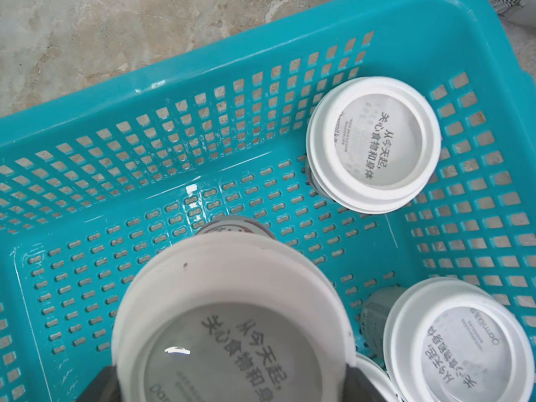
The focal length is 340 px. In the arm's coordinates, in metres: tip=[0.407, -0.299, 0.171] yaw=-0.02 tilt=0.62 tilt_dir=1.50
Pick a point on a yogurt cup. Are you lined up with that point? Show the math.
Yogurt cup: pixel (225, 282)
Going straight down, the gripper lands at: (236, 377)
Gap right in the picture ~ -0.003 m
Gap up in the picture ~ 0.025 m
Picture right, in the arm's axes = (cos(yaw), sin(yaw)) = (cos(-0.02), sin(-0.02)) = (1.000, -0.020)
Picture up, in the arm's axes = (-sin(yaw), cos(yaw)) = (0.020, 1.000)
Move = gap right * picture right + gap up * picture up = -0.003 * (1.000, -0.020) + 0.025 * (0.020, 1.000) = (-0.003, 0.025) m
Target = tip + move = (0.407, -0.299) + (-0.003, 0.025) = (0.404, -0.274) m
Length of the move = sqrt((-0.003)**2 + 0.025**2) = 0.025 m
Lined up (within 0.02 m)? 0.025 >= 0.02, so no
